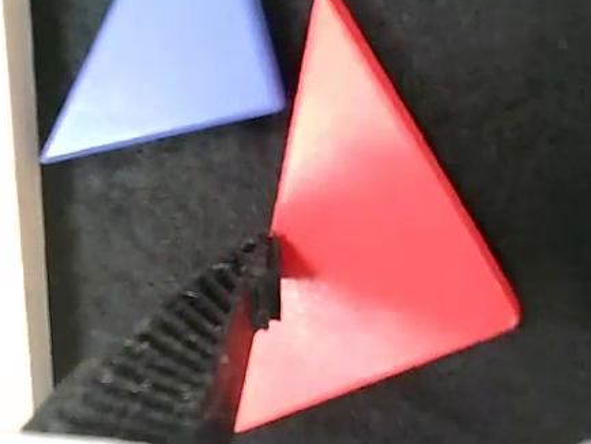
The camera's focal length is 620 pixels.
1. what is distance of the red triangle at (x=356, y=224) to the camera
12.1 cm
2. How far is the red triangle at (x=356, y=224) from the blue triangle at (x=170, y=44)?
4.8 cm
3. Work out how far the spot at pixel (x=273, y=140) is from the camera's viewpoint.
12.0 cm
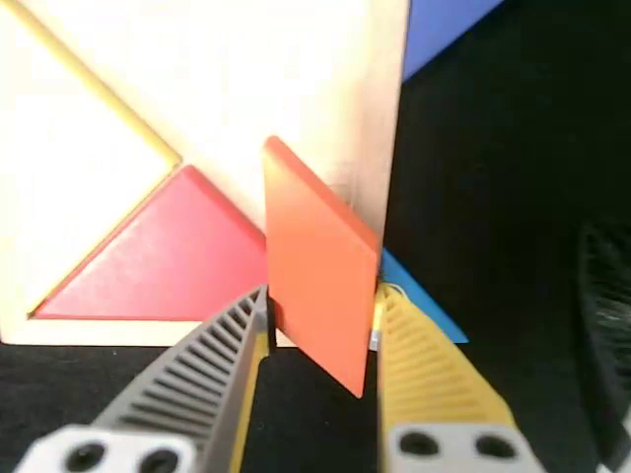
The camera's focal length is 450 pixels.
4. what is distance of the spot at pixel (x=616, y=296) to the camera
11.9 cm
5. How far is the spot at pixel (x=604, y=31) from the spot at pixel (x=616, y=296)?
7.4 cm
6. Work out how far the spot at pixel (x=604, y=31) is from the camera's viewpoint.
12.6 cm
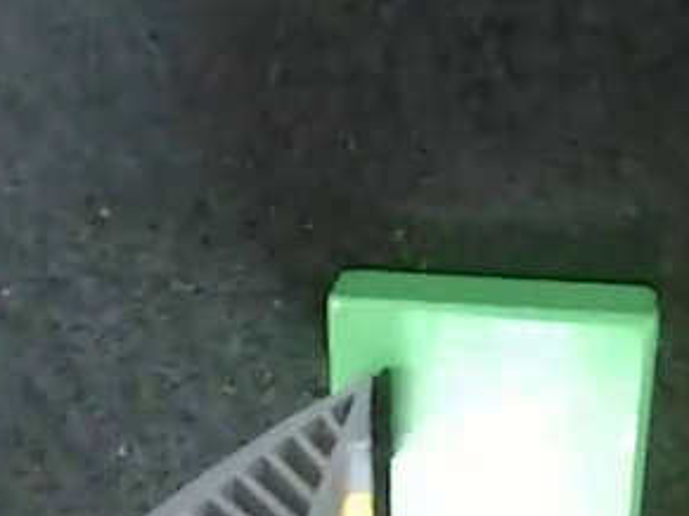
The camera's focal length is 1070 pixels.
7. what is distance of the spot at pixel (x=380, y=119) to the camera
10.6 cm
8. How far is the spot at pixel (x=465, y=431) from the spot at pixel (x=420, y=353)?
1.1 cm
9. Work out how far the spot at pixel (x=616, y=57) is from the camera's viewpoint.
10.2 cm
